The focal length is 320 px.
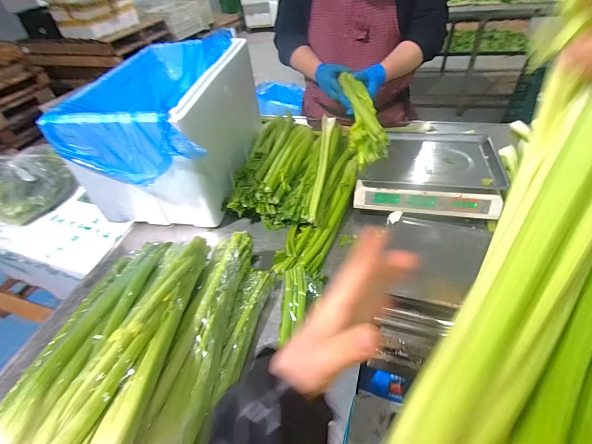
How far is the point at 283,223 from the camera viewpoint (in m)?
0.818

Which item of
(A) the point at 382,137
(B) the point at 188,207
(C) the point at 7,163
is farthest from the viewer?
(C) the point at 7,163

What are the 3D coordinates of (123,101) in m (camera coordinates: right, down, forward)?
(-0.468, -0.326, 0.862)

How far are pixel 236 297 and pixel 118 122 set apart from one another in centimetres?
41.6

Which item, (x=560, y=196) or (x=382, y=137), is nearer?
(x=560, y=196)

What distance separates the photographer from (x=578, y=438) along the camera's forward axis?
0.198 metres

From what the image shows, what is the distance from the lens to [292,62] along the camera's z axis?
1040mm

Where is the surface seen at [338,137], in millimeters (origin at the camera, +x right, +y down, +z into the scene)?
(120, -239, 902)

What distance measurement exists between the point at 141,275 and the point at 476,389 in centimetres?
57.3

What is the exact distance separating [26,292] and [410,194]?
1.922 meters

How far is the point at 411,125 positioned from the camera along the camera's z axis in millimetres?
1114

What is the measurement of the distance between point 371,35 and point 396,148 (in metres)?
0.335

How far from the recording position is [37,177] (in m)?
1.371

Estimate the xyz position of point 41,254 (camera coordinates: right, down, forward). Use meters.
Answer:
(-0.983, 0.126, 1.223)

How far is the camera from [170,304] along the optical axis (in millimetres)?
517

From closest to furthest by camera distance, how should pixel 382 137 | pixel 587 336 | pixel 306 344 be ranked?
pixel 587 336 → pixel 306 344 → pixel 382 137

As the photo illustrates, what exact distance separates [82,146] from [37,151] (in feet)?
3.102

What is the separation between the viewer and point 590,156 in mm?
139

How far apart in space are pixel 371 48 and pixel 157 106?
0.654 meters

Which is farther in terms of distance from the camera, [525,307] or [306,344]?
[306,344]

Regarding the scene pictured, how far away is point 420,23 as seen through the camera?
87.9cm

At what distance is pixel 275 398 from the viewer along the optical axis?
238 millimetres

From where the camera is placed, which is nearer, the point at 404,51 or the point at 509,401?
the point at 509,401
